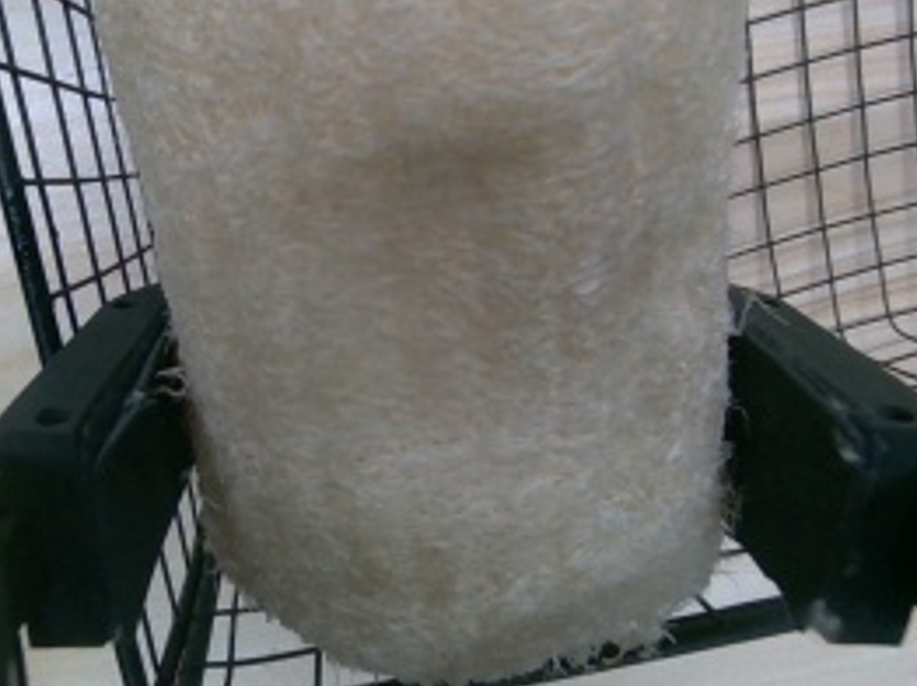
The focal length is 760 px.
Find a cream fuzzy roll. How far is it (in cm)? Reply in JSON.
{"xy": [421, 43], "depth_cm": 4.6}
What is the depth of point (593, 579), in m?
0.060
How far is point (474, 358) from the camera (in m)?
0.054
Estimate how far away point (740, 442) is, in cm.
8.0
